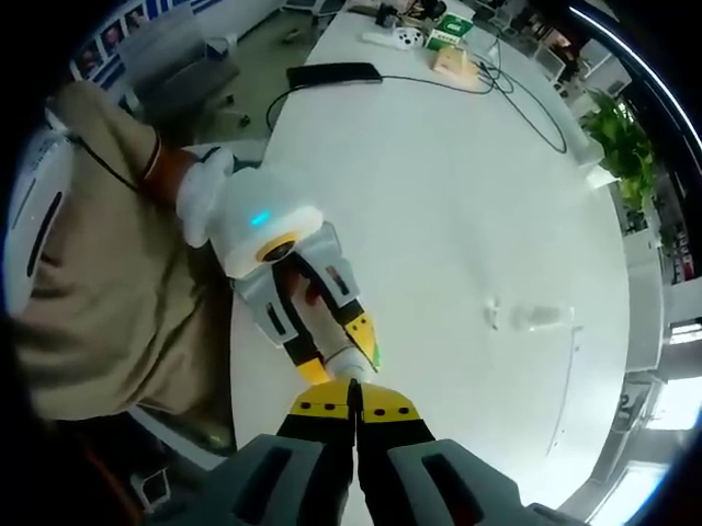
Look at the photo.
1. Can you measure the spot at (259, 102) to the spot at (523, 145)?
(A) 0.735 m
(B) 1.412 m
(C) 5.220 m
(D) 2.715 m
B
2. Which of the bottle @ (353, 362) and the spot at (534, 355) is at the greater distance from the camera?
(A) the spot at (534, 355)
(B) the bottle @ (353, 362)
A
3. If I'm looking through this camera, how far away is the spot at (267, 361)?
(A) 0.137 m
(B) 0.215 m
B
4. Checking: how far is the spot at (207, 267) from the bottle @ (353, 362)?
(A) 0.132 m
(B) 0.228 m
B
5. Would you say the spot at (326, 395) or the spot at (259, 102) is farther from the camera?
(A) the spot at (326, 395)
(B) the spot at (259, 102)
B
6. From the camera's viewpoint, is the spot at (207, 267) closer in than the spot at (472, 96)?
(A) No
(B) Yes
B
7. please estimate depth for the spot at (523, 145)
(A) 0.369 m
(B) 0.788 m
(C) 0.173 m
(D) 0.081 m
A
8. How far does the spot at (326, 395) sit from the spot at (534, 355)?
(A) 0.553 m
(B) 0.355 m
(C) 0.860 m
B
